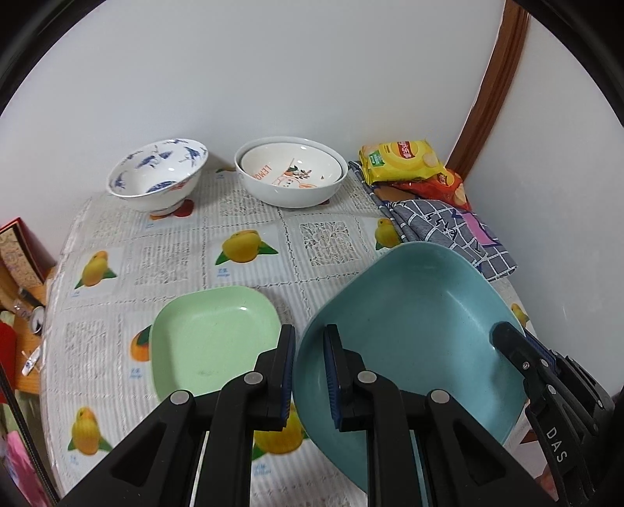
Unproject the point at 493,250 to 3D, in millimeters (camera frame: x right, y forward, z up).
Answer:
(392, 397, 43)

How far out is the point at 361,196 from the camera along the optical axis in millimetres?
461

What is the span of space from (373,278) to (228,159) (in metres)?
0.438

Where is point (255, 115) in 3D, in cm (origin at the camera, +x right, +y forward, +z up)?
(-10.2, 38.5, 30.2)

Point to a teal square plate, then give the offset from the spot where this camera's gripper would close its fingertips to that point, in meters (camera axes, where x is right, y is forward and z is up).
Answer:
[413, 323], offset (0.067, 0.010, 0.001)

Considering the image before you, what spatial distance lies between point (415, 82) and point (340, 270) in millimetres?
478

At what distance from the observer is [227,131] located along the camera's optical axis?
0.393 m

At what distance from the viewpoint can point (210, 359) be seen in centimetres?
23.2

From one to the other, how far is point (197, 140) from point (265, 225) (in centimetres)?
23.9

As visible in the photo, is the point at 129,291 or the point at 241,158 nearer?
the point at 129,291

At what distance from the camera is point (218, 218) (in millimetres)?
360

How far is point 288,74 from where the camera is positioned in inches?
13.10

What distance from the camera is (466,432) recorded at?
0.047m

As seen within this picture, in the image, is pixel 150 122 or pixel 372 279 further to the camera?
pixel 150 122

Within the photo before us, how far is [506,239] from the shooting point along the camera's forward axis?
0.501 meters

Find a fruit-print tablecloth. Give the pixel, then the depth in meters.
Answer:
[249, 249], 0.324 meters

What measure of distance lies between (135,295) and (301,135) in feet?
1.410

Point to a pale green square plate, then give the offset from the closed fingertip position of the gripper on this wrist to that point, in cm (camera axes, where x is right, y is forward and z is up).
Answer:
[212,339], offset (-10.6, 11.3, -4.1)

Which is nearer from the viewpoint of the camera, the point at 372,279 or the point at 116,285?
the point at 372,279

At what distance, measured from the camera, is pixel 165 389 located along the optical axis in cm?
19.0

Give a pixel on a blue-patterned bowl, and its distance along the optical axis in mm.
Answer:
[157,179], 366 mm
